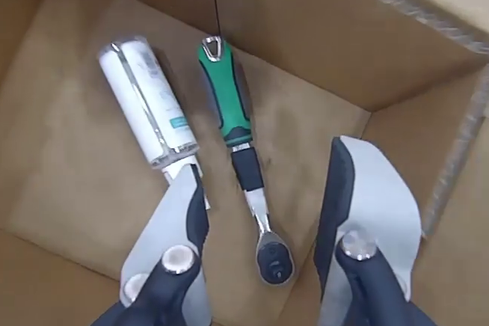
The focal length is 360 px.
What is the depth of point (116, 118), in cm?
29.2
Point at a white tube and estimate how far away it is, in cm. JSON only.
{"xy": [153, 109], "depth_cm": 26.4}
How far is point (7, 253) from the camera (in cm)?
25.2
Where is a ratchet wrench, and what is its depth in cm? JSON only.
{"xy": [232, 109], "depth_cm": 27.6}
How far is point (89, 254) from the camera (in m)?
0.286
